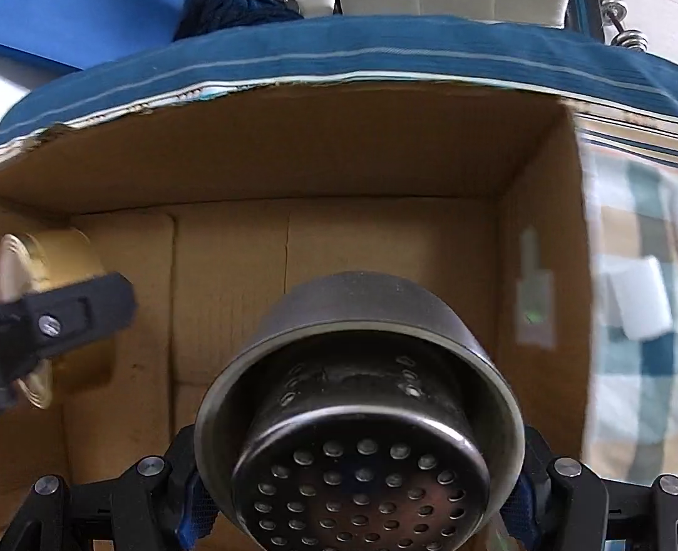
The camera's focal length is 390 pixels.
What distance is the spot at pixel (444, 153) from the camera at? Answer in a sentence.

I'd say 15.4 cm.

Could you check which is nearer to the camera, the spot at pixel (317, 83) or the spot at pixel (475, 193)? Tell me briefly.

Should be the spot at pixel (317, 83).

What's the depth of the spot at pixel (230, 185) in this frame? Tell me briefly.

Estimated at 20.6 cm.

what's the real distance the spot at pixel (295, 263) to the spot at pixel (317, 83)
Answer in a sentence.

They're about 11.9 cm apart.

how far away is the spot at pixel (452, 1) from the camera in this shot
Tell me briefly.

49.7 cm.

